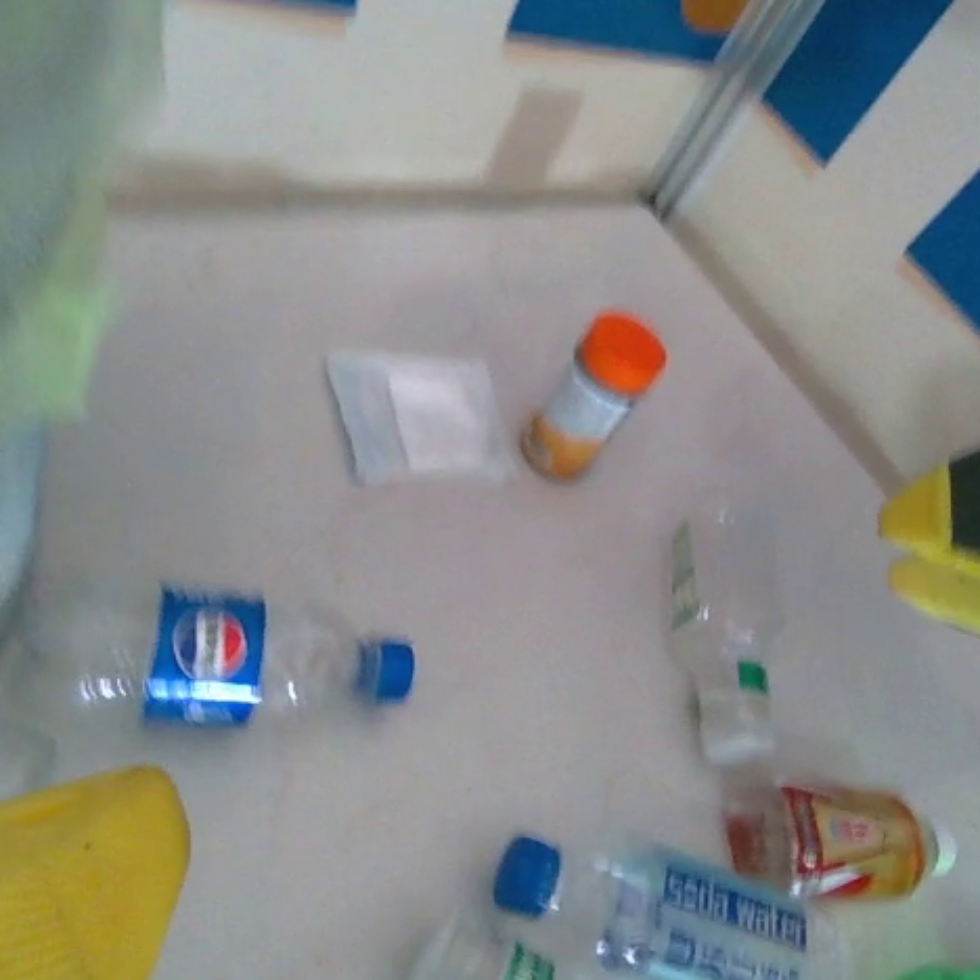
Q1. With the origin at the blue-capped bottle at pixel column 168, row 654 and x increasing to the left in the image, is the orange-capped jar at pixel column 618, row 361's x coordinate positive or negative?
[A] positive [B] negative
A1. [B]

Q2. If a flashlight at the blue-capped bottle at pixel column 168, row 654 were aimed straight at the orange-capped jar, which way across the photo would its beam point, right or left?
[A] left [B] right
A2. [B]

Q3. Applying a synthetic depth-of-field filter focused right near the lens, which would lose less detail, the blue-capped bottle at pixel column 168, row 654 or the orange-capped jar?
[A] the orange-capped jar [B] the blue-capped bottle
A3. [B]

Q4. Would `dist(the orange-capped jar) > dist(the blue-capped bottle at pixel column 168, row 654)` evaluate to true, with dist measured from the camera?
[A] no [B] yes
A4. [B]

